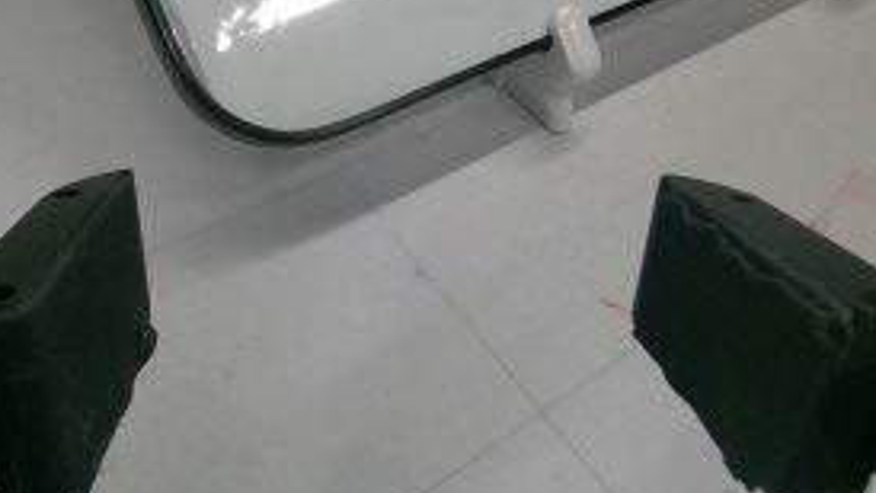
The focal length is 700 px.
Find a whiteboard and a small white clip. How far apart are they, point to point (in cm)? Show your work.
Whiteboard: pixel (330, 4), depth ≈ 17.8 cm
Small white clip: pixel (541, 78), depth ≈ 22.1 cm
Gap in the image plane ≈ 6.6 cm
Depth gap = 22.1 - 17.8 = 4.3 cm
Total distance = √(gap in the image plane² + depth gap²) = √(6.6² + 4.3²) = 7.9 cm
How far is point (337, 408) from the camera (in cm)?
17.0
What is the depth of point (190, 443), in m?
0.161
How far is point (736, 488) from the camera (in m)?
0.167
